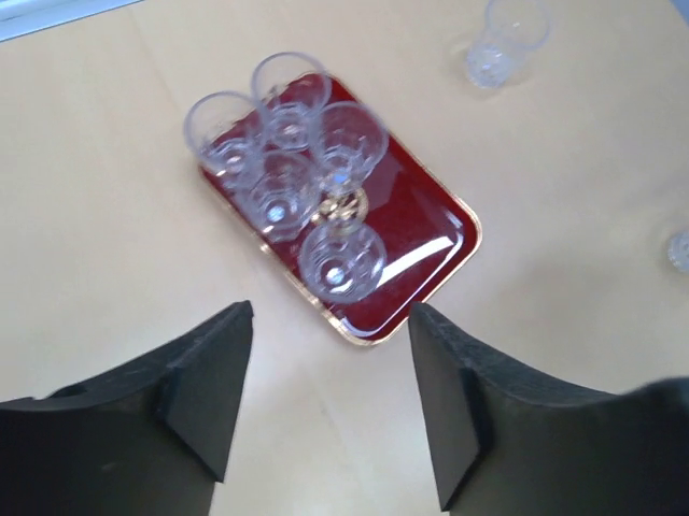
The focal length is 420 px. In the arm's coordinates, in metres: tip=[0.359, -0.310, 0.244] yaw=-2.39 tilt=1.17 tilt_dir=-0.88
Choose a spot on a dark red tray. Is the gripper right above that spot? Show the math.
Dark red tray: pixel (426, 226)
Spot straight below the gripper: (306, 354)
Error right in the image ≈ 0.111 m
Error up in the image ≈ 0.119 m
Image right, in the arm's axes = (cos(yaw), sin(yaw)) = (cos(-2.39), sin(-2.39)) = (-0.731, -0.683)
Image up, in the arm's axes = (-sin(yaw), cos(yaw)) = (0.683, -0.731)
Move = error right × image right + error up × image up = 0.111 × (-0.731, -0.683) + 0.119 × (0.683, -0.731) = (0.000, -0.163) m
New position = tip + move = (0.359, -0.310) + (0.000, -0.163) = (0.359, -0.473) m
Distance to move = √(0.000² + (-0.163)²) = 0.163 m
Lined up (within 0.02 m)? 0.163 ≥ 0.02, so no
